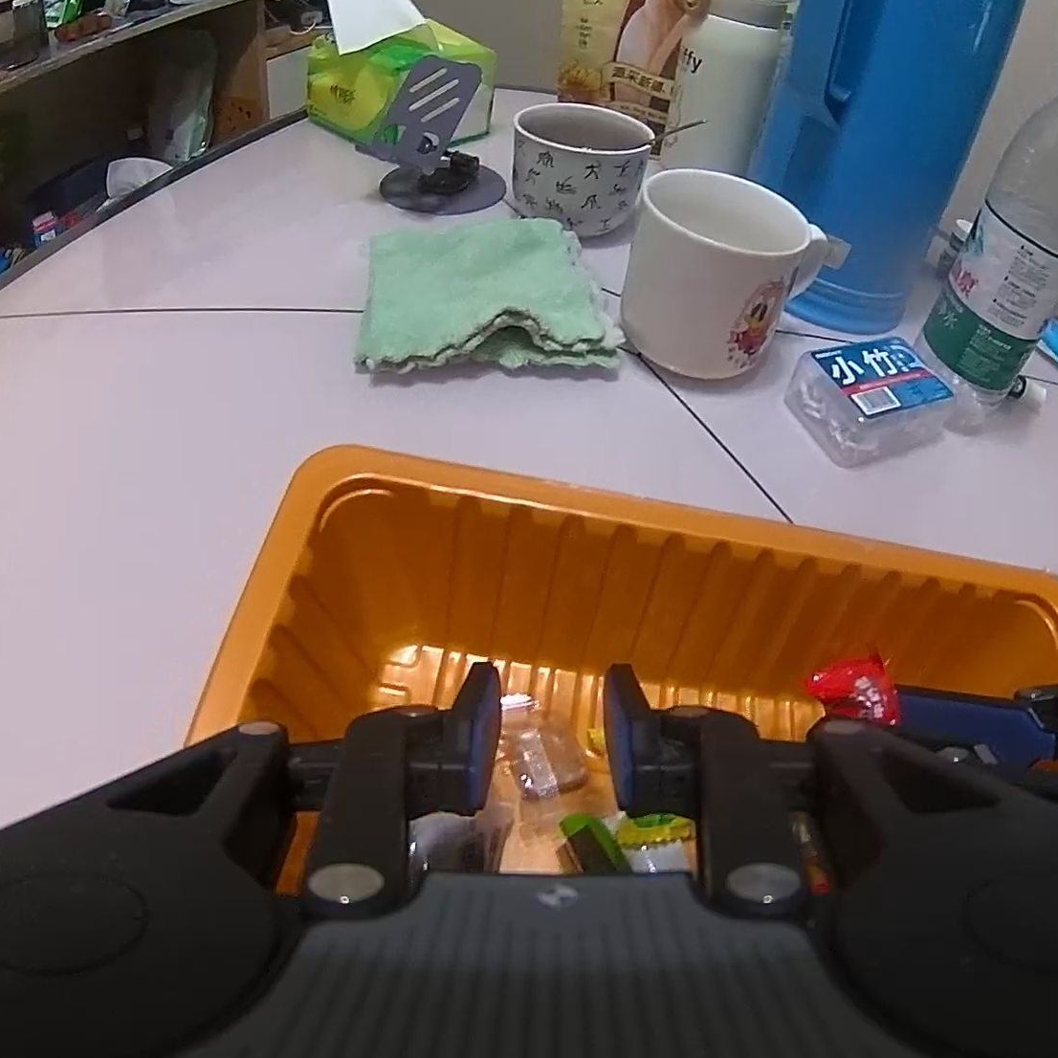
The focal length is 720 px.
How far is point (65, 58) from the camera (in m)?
0.589
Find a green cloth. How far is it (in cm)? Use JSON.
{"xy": [481, 294], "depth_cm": 33.8}
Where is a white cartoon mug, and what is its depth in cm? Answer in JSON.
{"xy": [720, 275], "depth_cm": 29.8}
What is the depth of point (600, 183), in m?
0.389
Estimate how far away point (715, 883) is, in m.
0.060
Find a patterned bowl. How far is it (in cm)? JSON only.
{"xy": [582, 169], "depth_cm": 38.1}
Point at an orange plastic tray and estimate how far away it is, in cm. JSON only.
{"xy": [672, 514], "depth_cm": 21.3}
